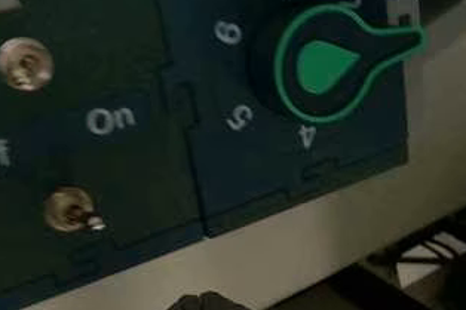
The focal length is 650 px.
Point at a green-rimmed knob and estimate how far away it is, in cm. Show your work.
Pixel: (325, 55)
Opposite edges: (317, 124), (349, 10)
Size in pixels = sqrt((349 - 317)^2 + (124 - 10)^2) = 118 px
Physical size: about 4.1 cm
Depth = focal length * physical size / size in pixels = 650 * 4.1 / 118 = 22.6 cm
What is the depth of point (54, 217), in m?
0.231
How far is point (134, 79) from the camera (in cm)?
22.8
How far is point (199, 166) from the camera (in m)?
0.247
